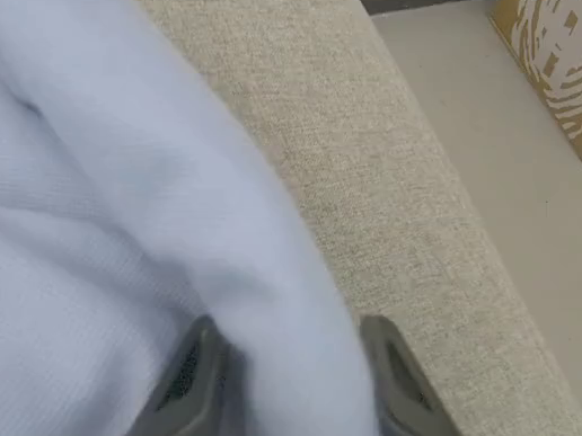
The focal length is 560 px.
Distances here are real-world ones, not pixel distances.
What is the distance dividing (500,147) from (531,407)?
0.574 m

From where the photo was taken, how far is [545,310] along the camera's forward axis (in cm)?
59.9

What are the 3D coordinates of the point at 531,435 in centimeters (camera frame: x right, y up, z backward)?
(7.8, -7.1, -17.4)

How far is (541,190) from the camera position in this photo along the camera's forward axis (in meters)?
0.671

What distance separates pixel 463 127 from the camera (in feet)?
2.315

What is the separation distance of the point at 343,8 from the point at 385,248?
0.114 metres

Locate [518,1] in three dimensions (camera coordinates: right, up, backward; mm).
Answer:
(310, 294, -775)

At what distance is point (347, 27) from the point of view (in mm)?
238

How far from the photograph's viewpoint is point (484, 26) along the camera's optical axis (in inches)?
31.19

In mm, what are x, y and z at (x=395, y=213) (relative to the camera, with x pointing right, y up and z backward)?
(37, 1, -196)

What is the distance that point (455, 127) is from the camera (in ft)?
2.304

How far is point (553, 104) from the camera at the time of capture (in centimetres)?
74.4

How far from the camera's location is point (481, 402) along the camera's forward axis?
0.570ft

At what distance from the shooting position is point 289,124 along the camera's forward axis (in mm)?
201

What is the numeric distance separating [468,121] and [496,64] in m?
0.112
